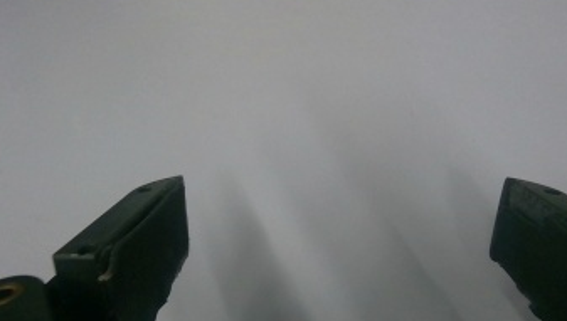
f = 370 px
### Estimate the distance between the camera and the surface at (360,88). Use a full sentence.
The camera's distance to the surface at (360,88) comes out to 16.3 centimeters.

### For this image, determine the depth of the surface at (121,118). Use a full sentence.
From where the picture was taken, the surface at (121,118) is about 17.0 centimeters away.

### I want to know how far the surface at (360,88) is from the surface at (121,118). Use a full sentence.
In the real scene, the surface at (360,88) and the surface at (121,118) are separated by 10.8 centimeters, point to point.

### Depth reading at the surface at (238,222)? Use a full sentence.
The surface at (238,222) sits 13.7 centimeters from the camera.

